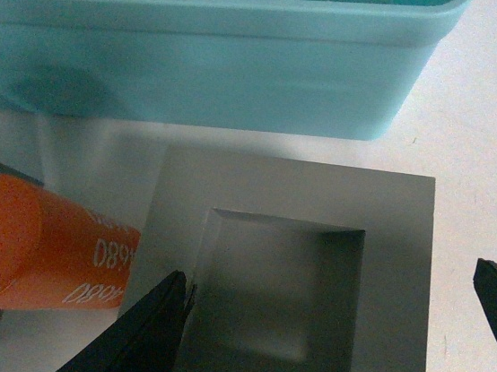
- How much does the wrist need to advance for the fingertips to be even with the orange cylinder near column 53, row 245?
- 0.023 m
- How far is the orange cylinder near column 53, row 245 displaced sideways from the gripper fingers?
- Left 0.090 m
